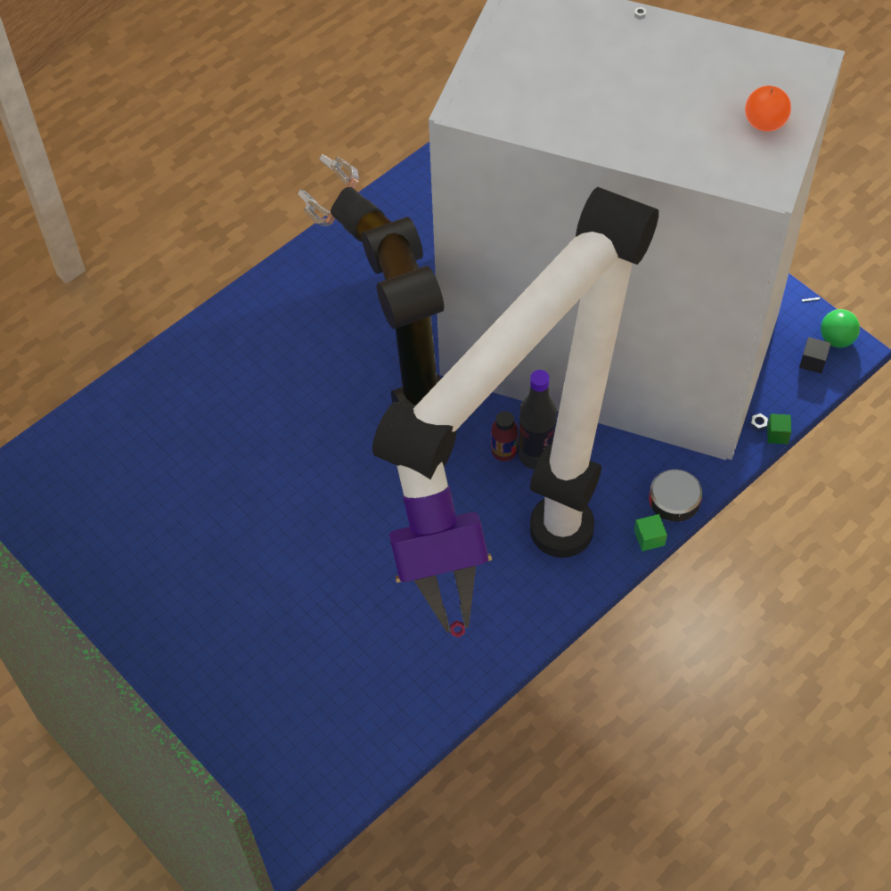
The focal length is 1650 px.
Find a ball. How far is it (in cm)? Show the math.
Position in the image: (840, 328)
Edge pixels: (821, 328), (859, 328)
Size in the image = 859 - 821 = 38 px
Physical size ~ 6.4 cm
Depth = focal length * physical size / size in the image = 1650 * 6.4 / 38 = 277.9 cm
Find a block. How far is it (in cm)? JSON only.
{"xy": [779, 429], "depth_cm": 275.8}
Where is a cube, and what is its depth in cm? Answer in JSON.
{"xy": [814, 355], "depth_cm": 283.3}
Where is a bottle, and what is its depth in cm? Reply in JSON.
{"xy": [504, 437], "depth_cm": 272.0}
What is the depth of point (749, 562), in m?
3.71
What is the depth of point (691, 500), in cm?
269.4
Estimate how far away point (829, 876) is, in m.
3.33
